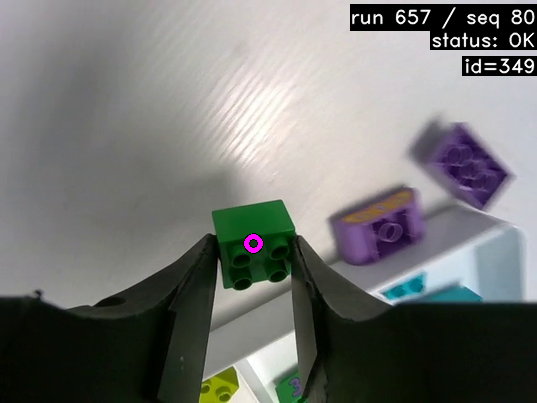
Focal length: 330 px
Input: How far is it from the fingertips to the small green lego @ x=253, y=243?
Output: 0.5 inches.
